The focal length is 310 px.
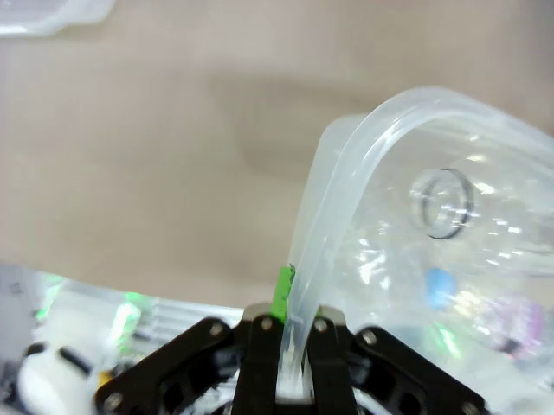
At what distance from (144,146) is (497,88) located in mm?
412

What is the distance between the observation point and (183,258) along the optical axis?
1.101ft

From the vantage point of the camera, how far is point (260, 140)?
296 mm

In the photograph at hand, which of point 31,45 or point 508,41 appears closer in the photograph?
point 31,45

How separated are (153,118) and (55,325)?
1.119 ft

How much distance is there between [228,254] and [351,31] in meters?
0.265

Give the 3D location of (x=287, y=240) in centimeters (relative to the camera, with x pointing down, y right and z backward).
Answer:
(3.2, 1.2, -34.3)

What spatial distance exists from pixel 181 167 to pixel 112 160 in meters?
0.072

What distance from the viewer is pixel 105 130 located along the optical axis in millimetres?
269

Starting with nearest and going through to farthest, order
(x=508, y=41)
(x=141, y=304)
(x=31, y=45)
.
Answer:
(x=31, y=45) < (x=508, y=41) < (x=141, y=304)

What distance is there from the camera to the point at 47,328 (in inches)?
13.79

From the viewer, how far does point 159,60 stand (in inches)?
9.90

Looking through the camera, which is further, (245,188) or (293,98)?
(245,188)

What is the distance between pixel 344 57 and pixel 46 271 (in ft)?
1.394

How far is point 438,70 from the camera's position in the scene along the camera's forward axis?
28.6cm

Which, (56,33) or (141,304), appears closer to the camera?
(56,33)

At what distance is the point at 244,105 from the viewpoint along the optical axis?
28.0 centimetres

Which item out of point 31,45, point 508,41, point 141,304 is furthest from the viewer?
point 141,304

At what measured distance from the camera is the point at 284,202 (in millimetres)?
325

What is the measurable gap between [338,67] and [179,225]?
8.93 inches

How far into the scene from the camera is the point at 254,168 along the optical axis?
305mm

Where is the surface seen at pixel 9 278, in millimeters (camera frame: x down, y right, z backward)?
(323, -1293, -1089)

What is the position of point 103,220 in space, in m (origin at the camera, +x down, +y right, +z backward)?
(0.010, -0.188, -0.305)
